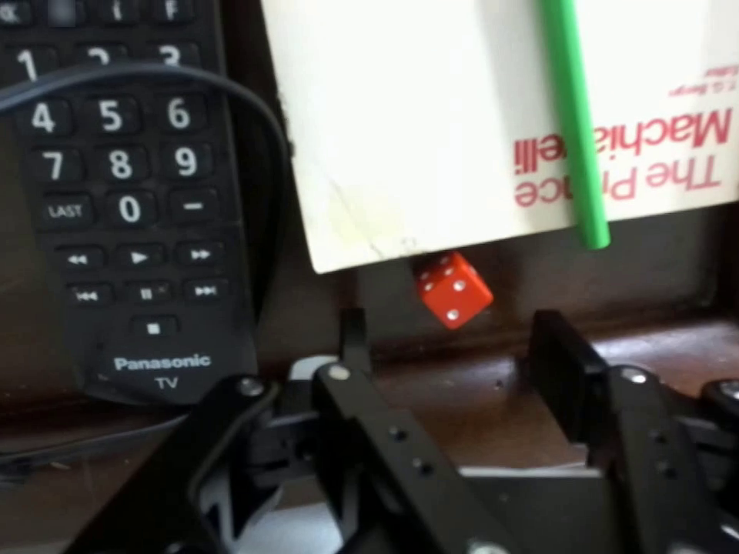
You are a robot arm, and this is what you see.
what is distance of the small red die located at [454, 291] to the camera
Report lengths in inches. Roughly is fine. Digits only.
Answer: 6
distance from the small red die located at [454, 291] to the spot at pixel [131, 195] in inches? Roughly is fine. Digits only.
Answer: 4
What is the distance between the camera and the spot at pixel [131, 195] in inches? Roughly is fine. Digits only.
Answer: 5
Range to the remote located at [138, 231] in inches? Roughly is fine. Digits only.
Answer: 5
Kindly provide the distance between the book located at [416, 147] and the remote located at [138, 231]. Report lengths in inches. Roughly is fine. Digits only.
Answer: 3
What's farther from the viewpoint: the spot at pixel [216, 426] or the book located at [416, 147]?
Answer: book located at [416, 147]
